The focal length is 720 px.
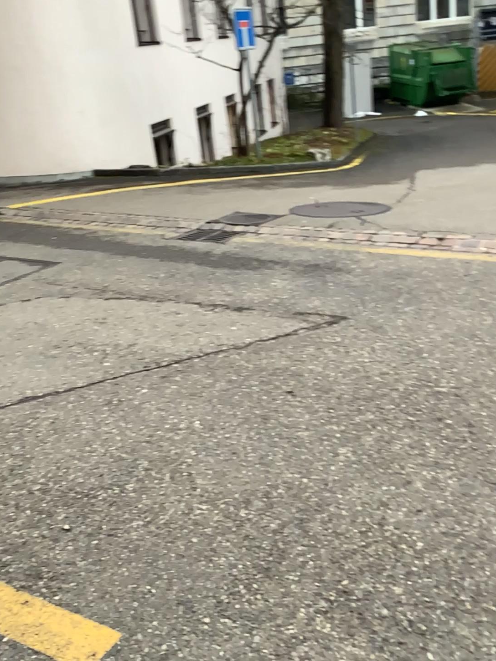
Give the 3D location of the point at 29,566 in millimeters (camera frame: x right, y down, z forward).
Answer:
(-687, 743, 2303)

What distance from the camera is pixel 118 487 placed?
2.68 m

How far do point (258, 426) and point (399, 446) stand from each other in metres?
0.59

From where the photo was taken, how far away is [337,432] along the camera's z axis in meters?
2.93

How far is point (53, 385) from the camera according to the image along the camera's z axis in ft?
11.7

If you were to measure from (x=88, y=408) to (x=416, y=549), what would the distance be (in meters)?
1.67

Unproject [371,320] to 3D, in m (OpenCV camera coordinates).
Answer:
(0.71, -0.06, 4.09)

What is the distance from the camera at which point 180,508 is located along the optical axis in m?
2.53

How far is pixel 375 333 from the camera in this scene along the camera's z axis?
3.90 metres

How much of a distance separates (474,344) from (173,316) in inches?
69.2

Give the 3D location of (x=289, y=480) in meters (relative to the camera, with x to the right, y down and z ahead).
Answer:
(0.15, 0.55, 2.63)

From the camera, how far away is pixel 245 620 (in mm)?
2007

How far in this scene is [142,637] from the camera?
1.98 meters

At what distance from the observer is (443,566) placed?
7.05 ft

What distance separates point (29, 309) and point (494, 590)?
134 inches

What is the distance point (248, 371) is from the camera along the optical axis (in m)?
3.56
